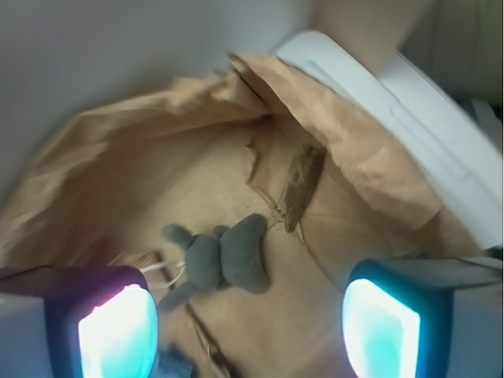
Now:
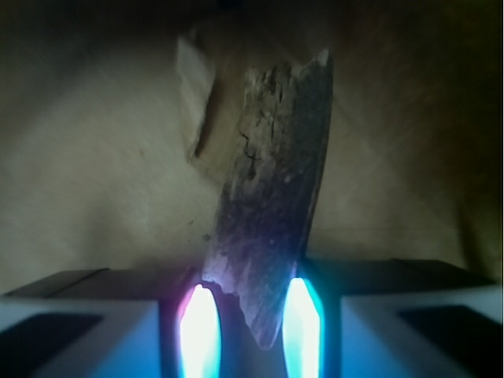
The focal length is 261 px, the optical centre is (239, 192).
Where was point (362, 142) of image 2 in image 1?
[326, 176]
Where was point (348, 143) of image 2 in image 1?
[318, 176]
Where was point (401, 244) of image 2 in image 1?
[342, 224]
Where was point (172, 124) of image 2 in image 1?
[242, 168]
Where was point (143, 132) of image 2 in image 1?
[231, 171]
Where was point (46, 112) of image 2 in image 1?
[195, 163]
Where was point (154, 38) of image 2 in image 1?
[236, 132]
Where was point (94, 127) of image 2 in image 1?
[213, 169]
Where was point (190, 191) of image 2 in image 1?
[248, 195]
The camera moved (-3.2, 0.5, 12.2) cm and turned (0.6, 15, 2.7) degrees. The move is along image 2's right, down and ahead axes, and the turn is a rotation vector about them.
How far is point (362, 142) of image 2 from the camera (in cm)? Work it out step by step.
In image 1: (326, 176)
Lens distortion: small
Without the rotation = (326, 176) rotated by (-0.6, -15, -2.7) degrees = (254, 177)
Disparity in x = 254 - 362 = -108 px
Pixels from centre = 254 - 239 = 15 px
Depth = (focal length × move right - pixels from centre × move ahead) / disparity = (261 × (-3.2) - 15 × 12.2) / (-108) = (-835.2 - 183) / (-108) = -1018.2 / (-108) = 9.4 cm
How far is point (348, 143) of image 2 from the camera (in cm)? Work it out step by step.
In image 1: (318, 176)
Lens distortion: small
Without the rotation = (318, 176) rotated by (-0.6, -15, -2.7) degrees = (247, 177)
Disparity in x = 247 - 348 = -101 px
Pixels from centre = 247 - 239 = 8 px
Depth = (focal length × move right - pixels from centre × move ahead) / disparity = (261 × (-3.2) - 8 × 12.2) / (-101) = (-835.2 - 97.6) / (-101) = -932.8 / (-101) = 9.2 cm
